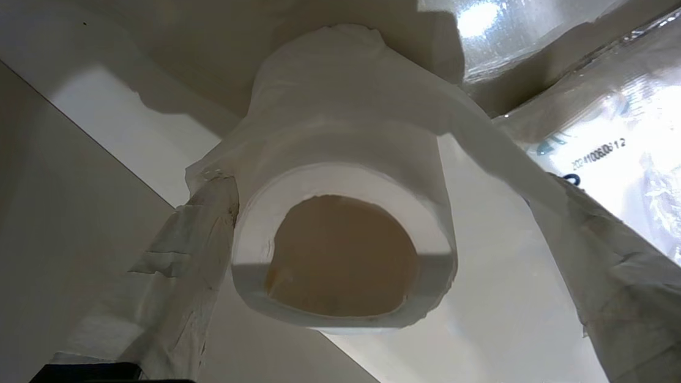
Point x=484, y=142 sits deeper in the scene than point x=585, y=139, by 2.2 cm.
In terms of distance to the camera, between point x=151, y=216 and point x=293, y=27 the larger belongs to point x=151, y=216.
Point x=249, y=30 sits 16.4 cm from the camera.
